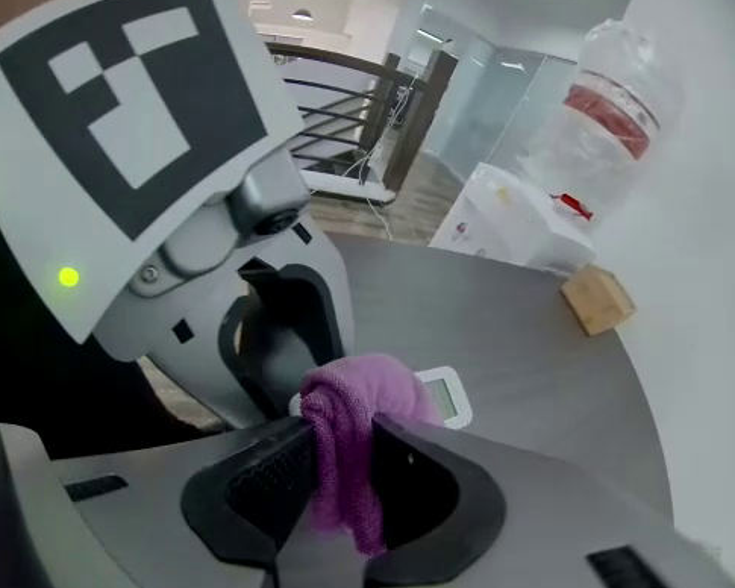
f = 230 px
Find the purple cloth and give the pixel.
(x=362, y=402)
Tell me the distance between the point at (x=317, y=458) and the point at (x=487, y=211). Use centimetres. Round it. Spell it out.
sixty-one centimetres
